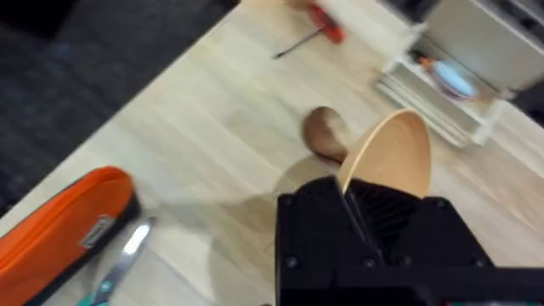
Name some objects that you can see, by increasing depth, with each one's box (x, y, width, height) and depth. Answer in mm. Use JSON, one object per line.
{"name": "orange pencil case", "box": [0, 167, 140, 139], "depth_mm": 300}
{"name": "scissors", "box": [76, 218, 80, 88], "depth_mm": 385}
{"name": "brown wooden spoon", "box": [302, 106, 46, 58], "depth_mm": 463}
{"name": "red screwdriver", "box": [273, 4, 71, 55], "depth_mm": 517}

